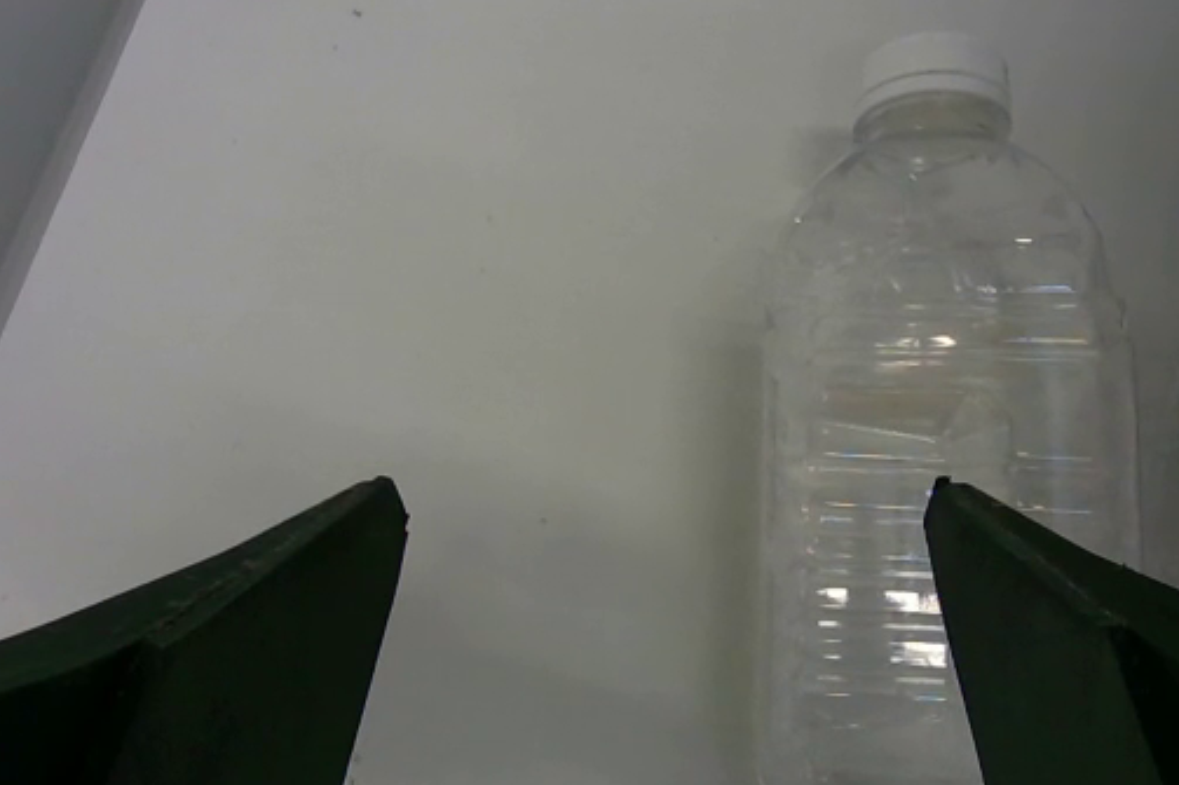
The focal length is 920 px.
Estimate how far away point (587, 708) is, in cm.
25.5
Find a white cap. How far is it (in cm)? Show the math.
Position in the image: (931, 59)
Edges: (864, 74), (1007, 70)
Span in the image = sqrt((1007 - 864)^2 + (74 - 70)^2) = 143 px
Actual span: about 3.5 cm
Distance = focal length * actual span / span in the image = 920 * 3.5 / 143 = 22.5 cm
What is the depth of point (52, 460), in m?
0.29
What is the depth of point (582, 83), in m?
0.30
